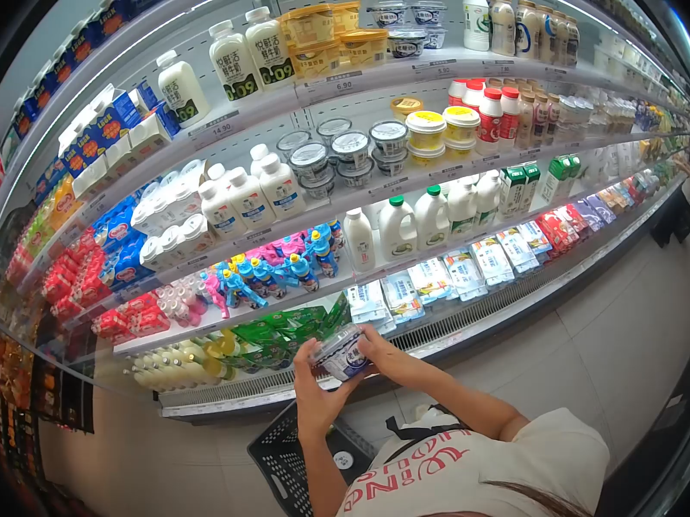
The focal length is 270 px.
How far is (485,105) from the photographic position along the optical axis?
51.4 cm

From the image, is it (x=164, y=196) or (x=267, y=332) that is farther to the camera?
(x=267, y=332)

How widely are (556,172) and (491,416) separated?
0.962 meters

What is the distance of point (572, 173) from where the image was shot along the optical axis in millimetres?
756

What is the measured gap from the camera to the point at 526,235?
1.019 meters

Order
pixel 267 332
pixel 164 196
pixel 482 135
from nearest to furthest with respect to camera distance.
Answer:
pixel 164 196
pixel 482 135
pixel 267 332

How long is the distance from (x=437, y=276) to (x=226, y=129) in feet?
2.829

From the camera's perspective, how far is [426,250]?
0.879 m

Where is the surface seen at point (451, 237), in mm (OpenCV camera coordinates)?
(362, -73, 848)

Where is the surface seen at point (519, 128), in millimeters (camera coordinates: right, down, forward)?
(493, -373, 565)

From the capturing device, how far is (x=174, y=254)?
56.1cm

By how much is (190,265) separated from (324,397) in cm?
48.0

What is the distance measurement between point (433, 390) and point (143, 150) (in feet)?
2.128

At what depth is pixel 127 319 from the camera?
2.855 feet

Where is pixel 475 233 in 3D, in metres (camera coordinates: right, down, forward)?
(0.466, -0.091, 0.868)

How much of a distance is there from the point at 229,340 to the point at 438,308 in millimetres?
914

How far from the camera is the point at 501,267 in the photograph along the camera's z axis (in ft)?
3.131

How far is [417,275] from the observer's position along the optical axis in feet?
3.349

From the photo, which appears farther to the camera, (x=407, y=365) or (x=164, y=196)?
(x=164, y=196)

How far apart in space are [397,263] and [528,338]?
1.185 m

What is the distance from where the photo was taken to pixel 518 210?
2.781 ft

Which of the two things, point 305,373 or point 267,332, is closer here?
point 305,373

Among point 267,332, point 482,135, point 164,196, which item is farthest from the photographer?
point 267,332
